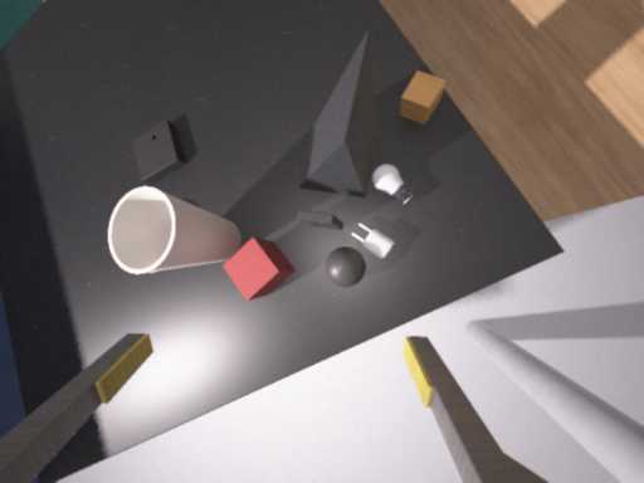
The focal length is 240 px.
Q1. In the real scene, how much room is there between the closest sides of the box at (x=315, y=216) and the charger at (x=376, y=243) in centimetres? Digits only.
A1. 1.4

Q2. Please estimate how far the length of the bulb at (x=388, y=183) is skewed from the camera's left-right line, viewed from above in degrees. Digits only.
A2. 50

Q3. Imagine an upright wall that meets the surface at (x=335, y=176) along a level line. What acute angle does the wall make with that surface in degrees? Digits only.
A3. 0

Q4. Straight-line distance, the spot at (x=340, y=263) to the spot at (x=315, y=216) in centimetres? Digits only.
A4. 5.2

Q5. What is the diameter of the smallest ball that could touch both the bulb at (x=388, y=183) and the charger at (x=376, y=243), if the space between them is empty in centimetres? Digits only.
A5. 3.6

